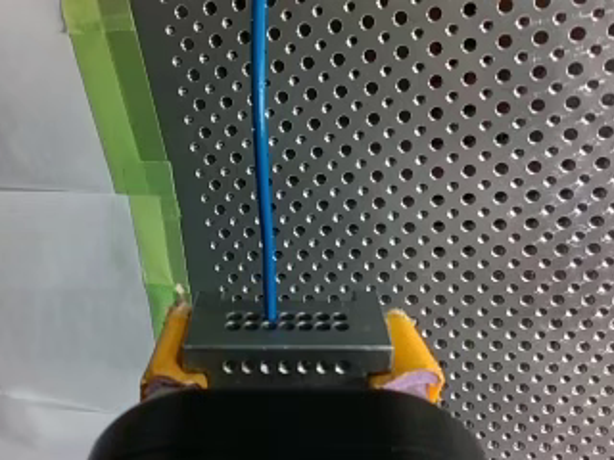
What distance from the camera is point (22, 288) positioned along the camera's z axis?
52.1 centimetres

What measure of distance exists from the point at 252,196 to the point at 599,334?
27.4 centimetres

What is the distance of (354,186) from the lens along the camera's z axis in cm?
41.3

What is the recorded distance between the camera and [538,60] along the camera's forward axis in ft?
1.18

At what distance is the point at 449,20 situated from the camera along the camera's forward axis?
0.36 m

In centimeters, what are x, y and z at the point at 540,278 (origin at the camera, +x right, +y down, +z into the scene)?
(16.4, 3.5, 41.7)

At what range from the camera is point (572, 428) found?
472 mm

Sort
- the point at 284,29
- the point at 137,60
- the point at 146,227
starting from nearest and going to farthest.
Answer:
the point at 284,29, the point at 137,60, the point at 146,227

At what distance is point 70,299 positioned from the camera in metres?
0.51

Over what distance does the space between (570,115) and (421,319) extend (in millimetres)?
177

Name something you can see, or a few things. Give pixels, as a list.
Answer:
- blue cable (259, 163)
- dark grey connector (286, 336)

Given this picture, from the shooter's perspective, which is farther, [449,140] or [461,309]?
[461,309]

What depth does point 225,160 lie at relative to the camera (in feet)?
1.38

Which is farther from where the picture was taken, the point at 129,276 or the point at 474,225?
the point at 129,276

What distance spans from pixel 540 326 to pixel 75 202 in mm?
372

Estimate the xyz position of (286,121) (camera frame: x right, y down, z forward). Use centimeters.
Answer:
(-1.4, -7.5, 40.4)

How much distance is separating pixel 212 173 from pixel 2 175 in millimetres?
184

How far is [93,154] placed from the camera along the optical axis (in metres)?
0.44
